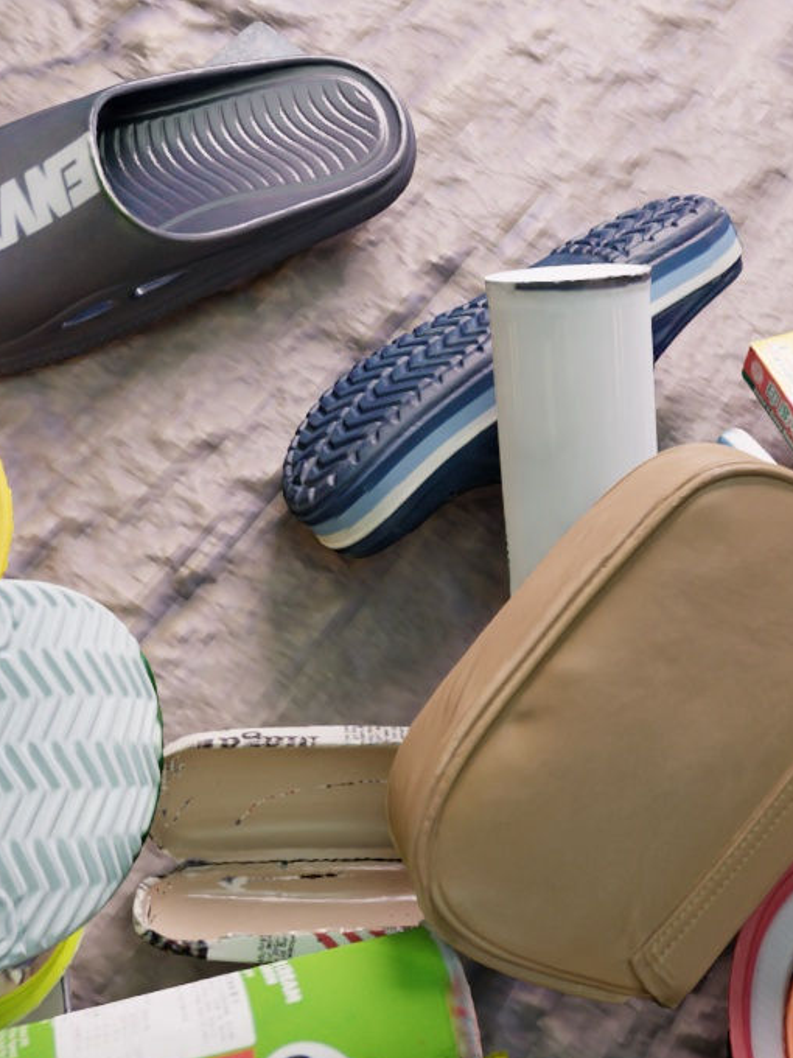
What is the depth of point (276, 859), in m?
0.530
